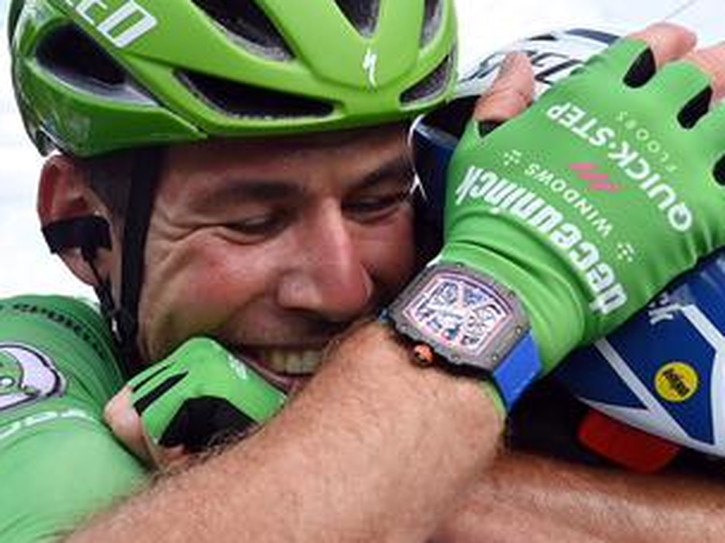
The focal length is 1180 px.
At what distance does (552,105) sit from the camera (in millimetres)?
1113

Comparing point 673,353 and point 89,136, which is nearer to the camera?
point 673,353

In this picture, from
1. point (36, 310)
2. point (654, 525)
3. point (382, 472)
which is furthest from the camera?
point (36, 310)

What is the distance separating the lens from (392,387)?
963 millimetres

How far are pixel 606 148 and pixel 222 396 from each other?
16.2 inches

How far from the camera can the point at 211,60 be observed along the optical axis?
1.28m

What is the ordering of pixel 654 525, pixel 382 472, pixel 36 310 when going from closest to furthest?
pixel 382 472 < pixel 654 525 < pixel 36 310

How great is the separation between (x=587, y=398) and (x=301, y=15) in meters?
0.52

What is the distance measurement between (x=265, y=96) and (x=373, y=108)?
0.37 feet

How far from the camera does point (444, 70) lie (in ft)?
4.63

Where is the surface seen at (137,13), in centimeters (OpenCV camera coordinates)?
(-25, -28, 134)

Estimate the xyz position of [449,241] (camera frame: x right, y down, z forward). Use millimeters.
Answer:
(81, -27, 1092)

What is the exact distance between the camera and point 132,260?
4.39 ft

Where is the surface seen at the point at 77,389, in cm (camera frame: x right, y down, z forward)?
(-28, 12, 118)

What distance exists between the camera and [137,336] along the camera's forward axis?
1.39m

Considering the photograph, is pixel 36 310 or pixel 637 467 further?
pixel 36 310

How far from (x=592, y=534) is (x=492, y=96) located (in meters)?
0.45

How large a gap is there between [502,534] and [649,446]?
0.20 meters

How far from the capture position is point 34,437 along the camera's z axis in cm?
102

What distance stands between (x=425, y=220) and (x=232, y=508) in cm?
54

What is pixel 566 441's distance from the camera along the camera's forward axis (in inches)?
45.8

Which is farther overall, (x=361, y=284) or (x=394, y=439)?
(x=361, y=284)

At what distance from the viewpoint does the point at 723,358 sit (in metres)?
1.05
